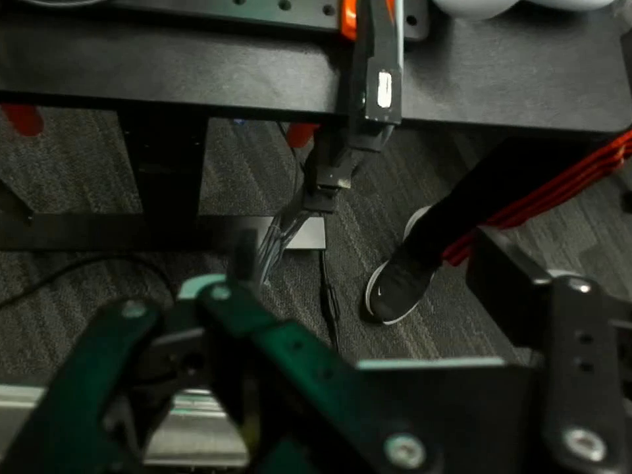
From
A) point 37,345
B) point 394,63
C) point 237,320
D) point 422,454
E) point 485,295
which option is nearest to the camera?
point 422,454

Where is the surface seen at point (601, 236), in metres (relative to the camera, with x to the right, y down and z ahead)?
(0.817, -0.001, 1.417)

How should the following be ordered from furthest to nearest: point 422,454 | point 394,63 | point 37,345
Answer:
point 37,345, point 394,63, point 422,454

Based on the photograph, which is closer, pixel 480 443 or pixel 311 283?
pixel 480 443

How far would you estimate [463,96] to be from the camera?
1.211ft

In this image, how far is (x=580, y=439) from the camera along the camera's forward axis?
69mm

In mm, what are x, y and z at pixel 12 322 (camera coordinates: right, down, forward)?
(-696, 196, 1084)

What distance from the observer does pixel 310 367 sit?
8.3 cm

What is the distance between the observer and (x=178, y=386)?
10.6 centimetres

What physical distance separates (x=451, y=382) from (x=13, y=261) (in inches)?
50.07

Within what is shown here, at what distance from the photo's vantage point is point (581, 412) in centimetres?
7.4

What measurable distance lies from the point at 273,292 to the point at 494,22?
0.896 m

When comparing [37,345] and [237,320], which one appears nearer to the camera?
[237,320]

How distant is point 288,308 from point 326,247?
187 mm

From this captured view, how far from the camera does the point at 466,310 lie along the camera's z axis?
1286mm

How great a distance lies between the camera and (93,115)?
1241 millimetres

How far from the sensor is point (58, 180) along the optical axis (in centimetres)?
118.0

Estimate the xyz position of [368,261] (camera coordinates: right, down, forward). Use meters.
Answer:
(0.137, 0.063, 1.267)

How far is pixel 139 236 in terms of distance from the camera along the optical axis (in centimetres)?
115.9

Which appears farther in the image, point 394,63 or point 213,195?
point 213,195

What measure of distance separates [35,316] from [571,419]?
4.083 feet

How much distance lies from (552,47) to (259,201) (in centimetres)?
90.8

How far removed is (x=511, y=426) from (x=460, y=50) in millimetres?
360
